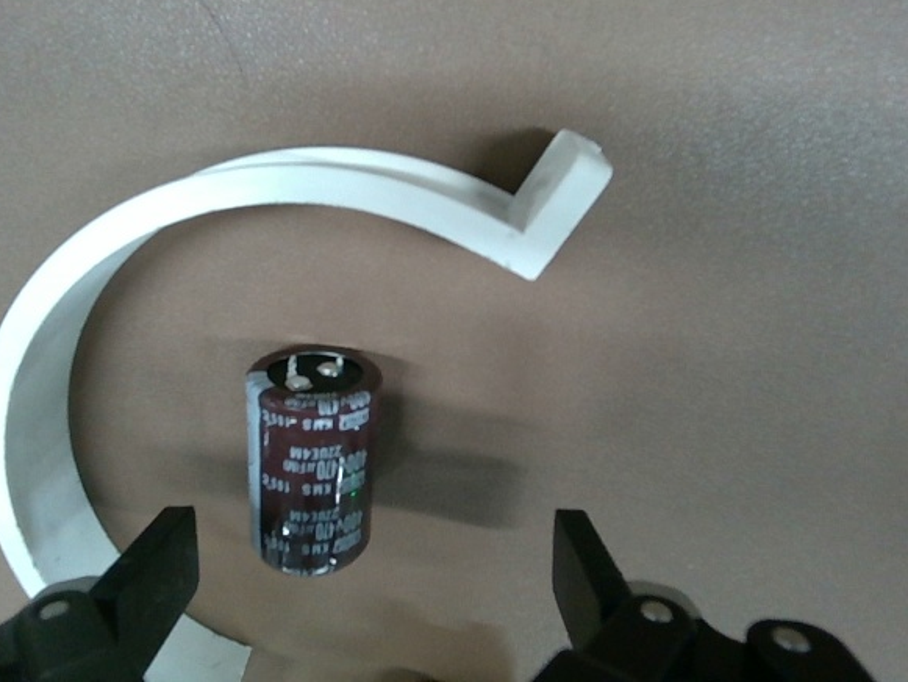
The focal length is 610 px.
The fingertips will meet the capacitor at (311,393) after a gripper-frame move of 11 millimetres to the left, 49 millimetres up and 33 millimetres back.
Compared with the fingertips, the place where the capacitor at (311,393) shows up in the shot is higher.
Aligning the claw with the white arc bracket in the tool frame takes 82 millimetres to the left and 8 millimetres up.
